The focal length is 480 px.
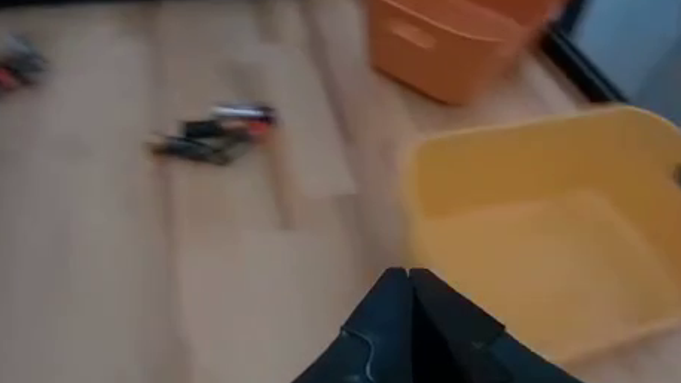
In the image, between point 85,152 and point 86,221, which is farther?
point 85,152

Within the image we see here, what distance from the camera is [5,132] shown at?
1.252 feet

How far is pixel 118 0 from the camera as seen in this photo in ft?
1.689

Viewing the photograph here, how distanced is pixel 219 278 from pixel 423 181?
14.4cm

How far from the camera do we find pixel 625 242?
0.347 m

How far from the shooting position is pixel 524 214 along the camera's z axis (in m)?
0.358

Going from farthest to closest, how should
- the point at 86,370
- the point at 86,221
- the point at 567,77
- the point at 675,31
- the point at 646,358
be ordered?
the point at 675,31 > the point at 567,77 > the point at 86,221 > the point at 646,358 > the point at 86,370

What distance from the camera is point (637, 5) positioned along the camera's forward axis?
235.4 centimetres

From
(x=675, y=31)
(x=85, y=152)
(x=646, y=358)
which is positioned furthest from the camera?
(x=675, y=31)

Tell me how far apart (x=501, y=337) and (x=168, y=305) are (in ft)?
0.864

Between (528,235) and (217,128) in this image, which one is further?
(217,128)

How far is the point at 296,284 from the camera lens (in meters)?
0.310

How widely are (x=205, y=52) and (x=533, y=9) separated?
32.0 cm

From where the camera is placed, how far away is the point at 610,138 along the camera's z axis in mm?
338

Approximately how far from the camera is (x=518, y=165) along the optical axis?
329 millimetres

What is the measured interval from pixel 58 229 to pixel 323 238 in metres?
0.177

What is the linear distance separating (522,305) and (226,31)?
0.376 m

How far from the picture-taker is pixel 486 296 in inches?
12.27

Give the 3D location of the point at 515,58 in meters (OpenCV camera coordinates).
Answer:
(0.169, -0.128, 0.466)

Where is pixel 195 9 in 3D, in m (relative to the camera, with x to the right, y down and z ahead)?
(-0.151, -0.189, 0.514)

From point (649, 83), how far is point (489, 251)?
2.026 metres

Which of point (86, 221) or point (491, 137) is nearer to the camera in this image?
point (491, 137)

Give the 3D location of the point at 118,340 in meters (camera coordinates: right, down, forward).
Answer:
(-0.128, 0.086, 0.279)
